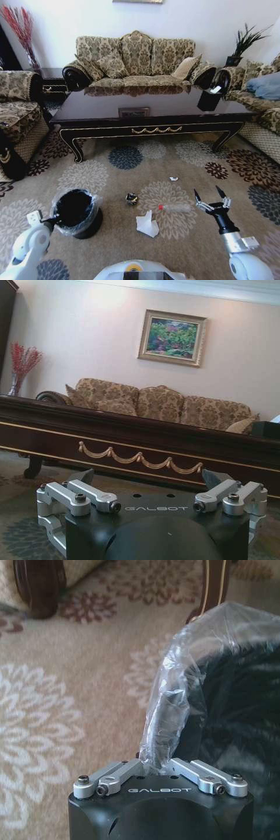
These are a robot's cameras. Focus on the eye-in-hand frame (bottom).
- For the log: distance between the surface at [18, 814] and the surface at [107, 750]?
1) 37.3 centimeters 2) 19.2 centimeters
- 2
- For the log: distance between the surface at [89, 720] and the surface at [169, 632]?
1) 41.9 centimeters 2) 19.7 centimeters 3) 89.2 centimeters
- 1
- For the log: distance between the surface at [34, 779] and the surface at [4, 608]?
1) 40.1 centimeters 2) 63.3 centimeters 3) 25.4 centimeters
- 2
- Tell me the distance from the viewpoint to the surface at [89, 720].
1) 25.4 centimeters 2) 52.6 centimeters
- 2
